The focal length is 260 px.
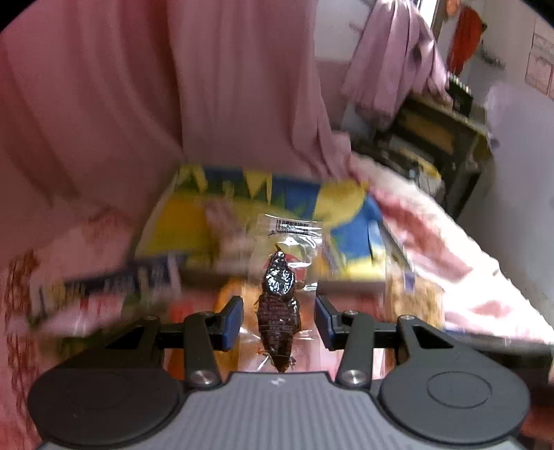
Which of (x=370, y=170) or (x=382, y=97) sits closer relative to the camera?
(x=370, y=170)

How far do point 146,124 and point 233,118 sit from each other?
0.177 metres

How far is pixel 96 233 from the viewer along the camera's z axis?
278 mm

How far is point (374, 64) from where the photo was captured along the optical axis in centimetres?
59.6

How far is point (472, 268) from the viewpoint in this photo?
0.383m

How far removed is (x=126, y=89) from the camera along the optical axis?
292mm

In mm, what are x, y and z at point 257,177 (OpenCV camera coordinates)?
(-40, -115, 463)

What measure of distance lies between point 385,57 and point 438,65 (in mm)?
205

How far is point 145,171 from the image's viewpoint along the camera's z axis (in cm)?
39.5

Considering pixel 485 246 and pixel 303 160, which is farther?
pixel 485 246

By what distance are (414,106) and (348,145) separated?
43.5cm

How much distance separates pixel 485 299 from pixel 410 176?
1.154ft

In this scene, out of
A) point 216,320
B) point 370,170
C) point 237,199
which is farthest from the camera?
point 370,170

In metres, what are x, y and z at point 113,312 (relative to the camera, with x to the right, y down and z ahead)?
(-0.121, 0.052, 0.154)

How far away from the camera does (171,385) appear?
53mm

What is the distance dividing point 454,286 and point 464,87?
819 mm

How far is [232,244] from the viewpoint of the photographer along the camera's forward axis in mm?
275

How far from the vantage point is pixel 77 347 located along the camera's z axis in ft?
0.541

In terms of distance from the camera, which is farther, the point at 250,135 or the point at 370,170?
the point at 370,170

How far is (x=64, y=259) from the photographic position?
0.228 m

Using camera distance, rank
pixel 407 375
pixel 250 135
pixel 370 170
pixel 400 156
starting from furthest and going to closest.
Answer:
1. pixel 400 156
2. pixel 370 170
3. pixel 250 135
4. pixel 407 375

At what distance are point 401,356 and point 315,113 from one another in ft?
1.639

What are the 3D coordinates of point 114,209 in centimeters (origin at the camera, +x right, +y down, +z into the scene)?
(-24.4, -4.5, 32.5)
